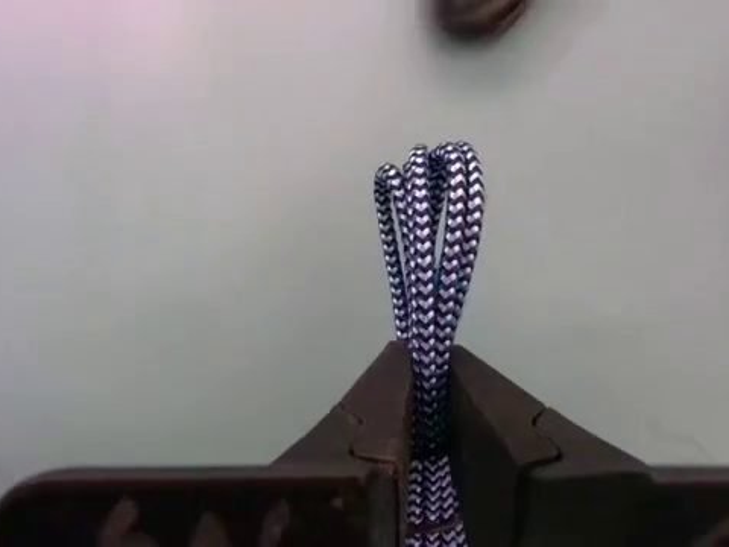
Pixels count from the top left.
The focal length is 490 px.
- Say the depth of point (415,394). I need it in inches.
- 3.5 inches
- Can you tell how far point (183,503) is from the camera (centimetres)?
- 3.5 centimetres
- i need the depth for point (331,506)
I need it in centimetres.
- 3.5 centimetres
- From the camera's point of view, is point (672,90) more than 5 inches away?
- yes
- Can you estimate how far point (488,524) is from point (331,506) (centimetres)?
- 4.4 centimetres
